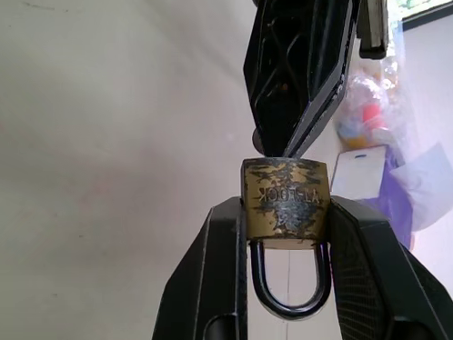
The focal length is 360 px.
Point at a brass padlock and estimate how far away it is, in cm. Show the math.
Position in the image: (285, 191)
Edges: (286, 158), (286, 317)
Span in pixels = 317 - 158 = 159 px
Actual span ≈ 4.0 cm
Depth = focal length × actual span / span in pixels = 360 × 4.0 / 159 = 9.1 cm
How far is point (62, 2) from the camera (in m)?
0.151
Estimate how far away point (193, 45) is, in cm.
22.0
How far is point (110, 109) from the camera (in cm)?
16.2
